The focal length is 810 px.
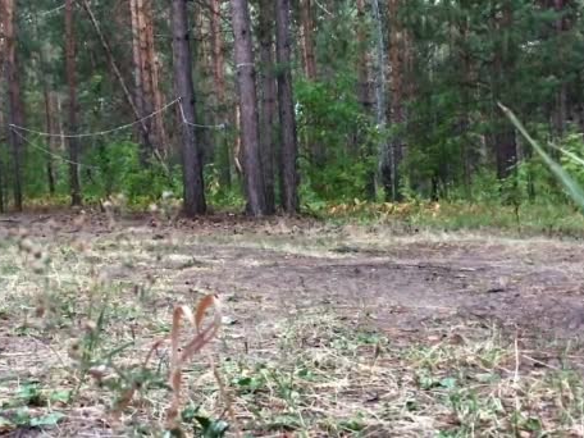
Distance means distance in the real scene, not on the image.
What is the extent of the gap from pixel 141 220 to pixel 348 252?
17.2 ft

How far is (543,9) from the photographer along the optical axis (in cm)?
1716

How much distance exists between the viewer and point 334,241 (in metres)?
8.39

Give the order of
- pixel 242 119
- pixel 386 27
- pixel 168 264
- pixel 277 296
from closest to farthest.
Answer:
pixel 277 296 → pixel 168 264 → pixel 242 119 → pixel 386 27

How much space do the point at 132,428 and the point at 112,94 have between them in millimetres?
28738

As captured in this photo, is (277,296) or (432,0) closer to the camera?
(277,296)

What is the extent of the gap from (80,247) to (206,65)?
30.0 m

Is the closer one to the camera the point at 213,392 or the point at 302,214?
the point at 213,392

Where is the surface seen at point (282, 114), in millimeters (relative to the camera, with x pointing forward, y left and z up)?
(13859, 165, 1776)

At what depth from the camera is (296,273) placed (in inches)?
220

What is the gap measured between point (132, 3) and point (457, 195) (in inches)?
422

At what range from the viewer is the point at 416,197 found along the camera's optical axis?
14.9 m

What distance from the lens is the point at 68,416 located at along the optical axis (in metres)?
2.21

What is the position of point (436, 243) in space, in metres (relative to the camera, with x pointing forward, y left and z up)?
(8.08, -1.42, -0.25)

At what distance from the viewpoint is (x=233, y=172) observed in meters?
28.3

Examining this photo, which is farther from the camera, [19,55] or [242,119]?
[19,55]

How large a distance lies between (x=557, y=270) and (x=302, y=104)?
938 cm

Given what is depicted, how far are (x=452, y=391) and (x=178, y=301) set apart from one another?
2036 mm

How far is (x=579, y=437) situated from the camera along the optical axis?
2.04 m

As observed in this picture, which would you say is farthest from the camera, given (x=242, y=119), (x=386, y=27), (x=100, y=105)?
(x=100, y=105)

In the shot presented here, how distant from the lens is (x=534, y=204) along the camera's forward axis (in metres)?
11.8

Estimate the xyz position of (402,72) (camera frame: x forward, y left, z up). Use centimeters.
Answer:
(2077, -280, 372)

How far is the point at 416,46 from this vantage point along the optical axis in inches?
765
